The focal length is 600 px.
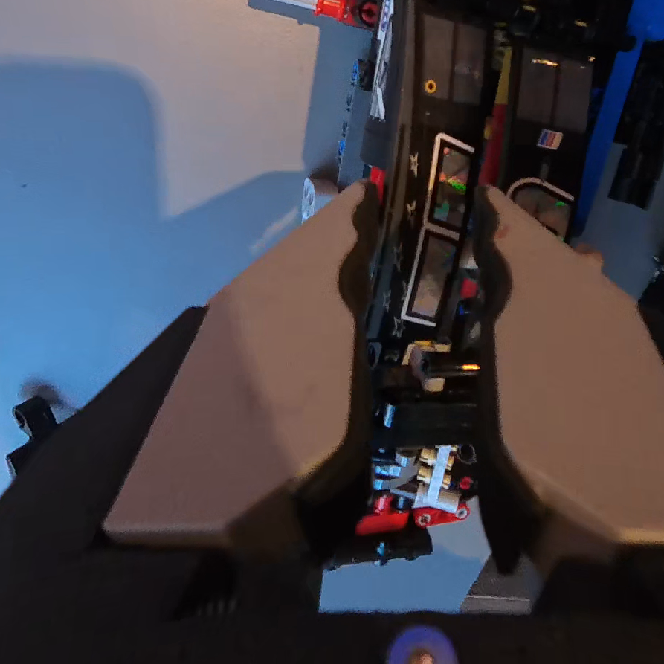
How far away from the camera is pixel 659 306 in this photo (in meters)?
0.242

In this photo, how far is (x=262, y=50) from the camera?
177 millimetres

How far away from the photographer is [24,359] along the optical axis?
0.209 meters

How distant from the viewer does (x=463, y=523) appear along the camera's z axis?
0.956 ft

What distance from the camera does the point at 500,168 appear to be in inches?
5.54

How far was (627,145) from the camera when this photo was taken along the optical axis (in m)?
0.159

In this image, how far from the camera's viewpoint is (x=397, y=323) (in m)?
0.150

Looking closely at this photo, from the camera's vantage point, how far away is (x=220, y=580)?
70 mm

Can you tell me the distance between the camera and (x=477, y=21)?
130mm
